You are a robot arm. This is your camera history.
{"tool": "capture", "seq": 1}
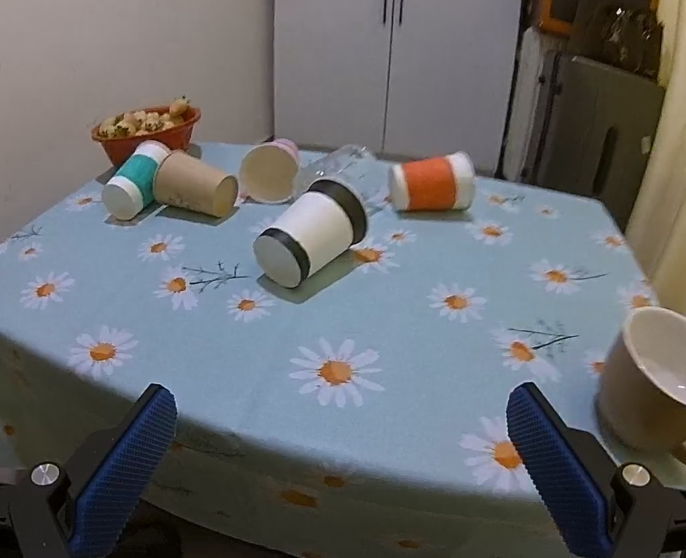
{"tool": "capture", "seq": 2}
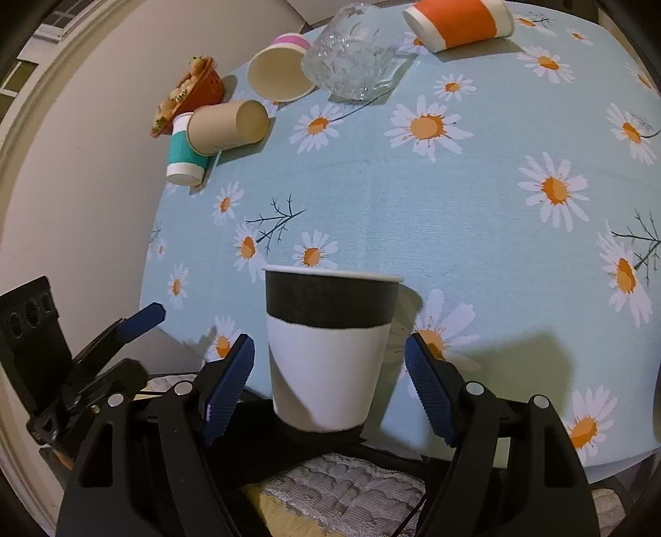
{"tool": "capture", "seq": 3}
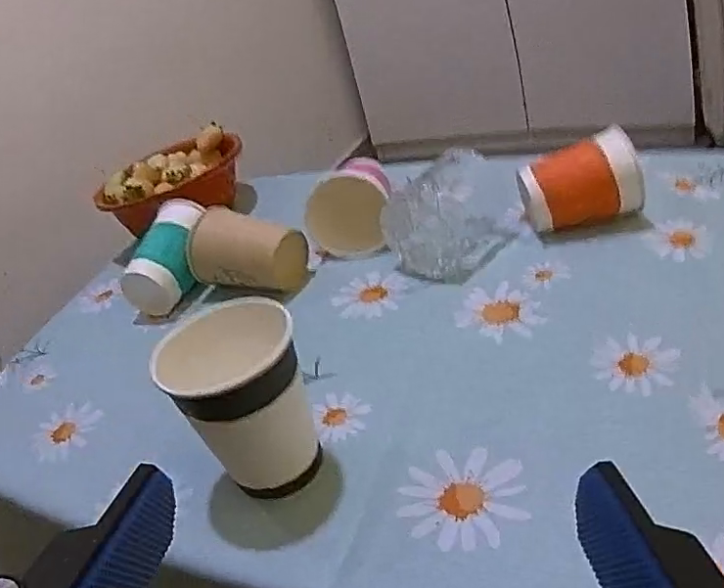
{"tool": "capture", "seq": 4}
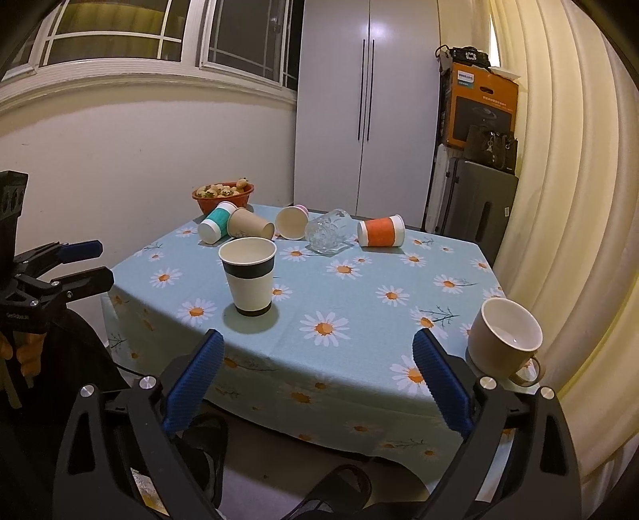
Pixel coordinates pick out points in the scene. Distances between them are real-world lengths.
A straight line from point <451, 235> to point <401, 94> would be 99 centimeters long.
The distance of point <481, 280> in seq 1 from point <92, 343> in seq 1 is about 35 centimeters.
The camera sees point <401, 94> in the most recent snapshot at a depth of 126 centimeters.
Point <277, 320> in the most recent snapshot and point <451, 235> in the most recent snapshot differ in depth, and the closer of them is point <277, 320> in the most recent snapshot.
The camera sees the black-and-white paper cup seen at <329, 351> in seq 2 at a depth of 10 centimeters.
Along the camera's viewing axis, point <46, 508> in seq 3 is 34 centimeters out.
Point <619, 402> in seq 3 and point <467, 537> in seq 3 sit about 12 centimeters from each other.
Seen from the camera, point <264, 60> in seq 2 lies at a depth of 18 centimeters.
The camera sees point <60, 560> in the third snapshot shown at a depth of 8 centimeters.
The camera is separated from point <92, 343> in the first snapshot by 29 centimeters.
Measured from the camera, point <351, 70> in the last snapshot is 128 centimeters away.
